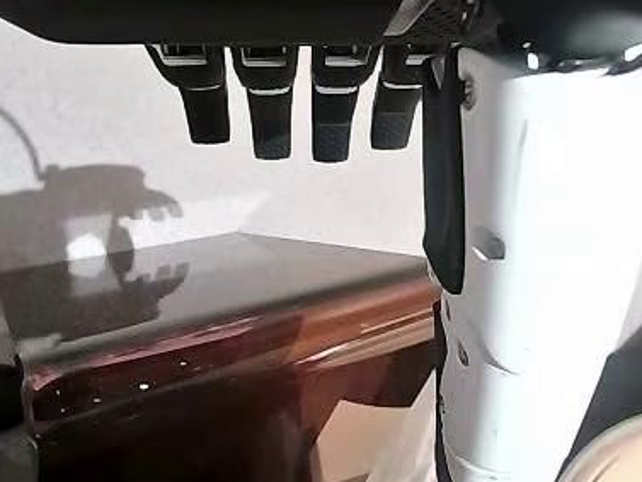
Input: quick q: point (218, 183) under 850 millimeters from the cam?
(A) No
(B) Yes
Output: B
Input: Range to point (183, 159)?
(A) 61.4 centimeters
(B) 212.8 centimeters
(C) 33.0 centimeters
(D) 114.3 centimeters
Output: A
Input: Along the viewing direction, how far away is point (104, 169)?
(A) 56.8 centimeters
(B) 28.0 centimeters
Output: A
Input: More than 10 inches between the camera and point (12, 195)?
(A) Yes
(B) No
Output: A
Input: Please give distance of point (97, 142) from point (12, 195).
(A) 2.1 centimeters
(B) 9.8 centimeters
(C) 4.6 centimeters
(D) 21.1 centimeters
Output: B
